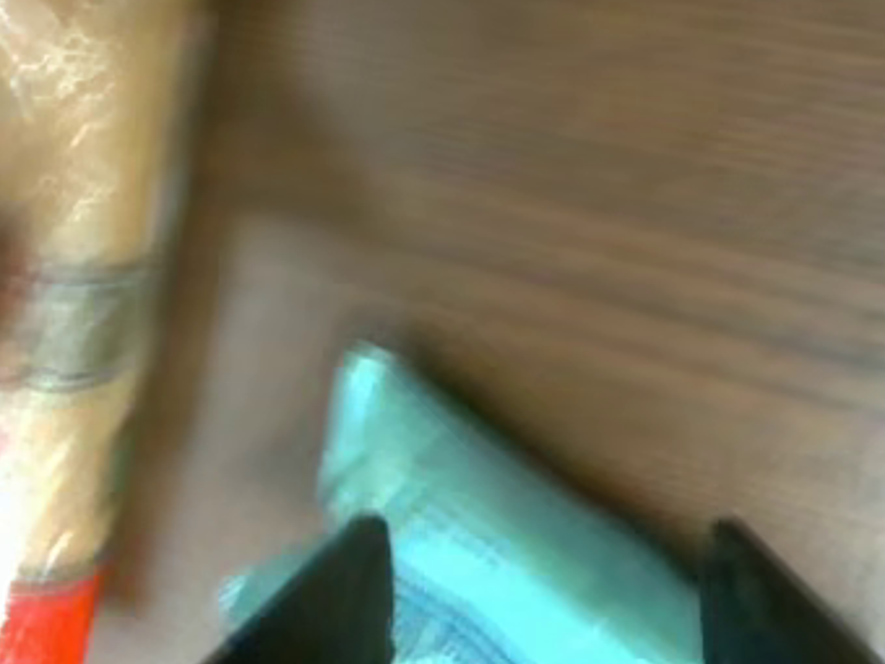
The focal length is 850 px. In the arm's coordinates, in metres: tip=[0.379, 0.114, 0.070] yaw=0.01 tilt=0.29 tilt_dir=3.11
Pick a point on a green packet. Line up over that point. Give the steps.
Green packet: at (547, 631)
Going straight down, the gripper lands at: (659, 277)
Gap right in the image ≈ -0.015 m
Gap up in the image ≈ -0.072 m
Image right, in the arm's axes = (cos(yaw), sin(yaw)) = (cos(0.01), sin(0.01)) = (1.000, 0.010)
Image up, in the arm's axes = (-sin(yaw), cos(yaw)) = (-0.010, 1.000)
Move = gap right · image right + gap up · image up = -0.015 · (1.000, 0.010) + (-0.072) · (-0.010, 1.000) = (-0.014, -0.072) m
Goal = tip + move = (0.379, 0.114) + (-0.014, -0.072) = (0.365, 0.042) m
Length of the move = √((-0.014)² + (-0.072)²) = 0.073 m
Lined up already (within 0.02 m)? 0.073 ≥ 0.02, so no
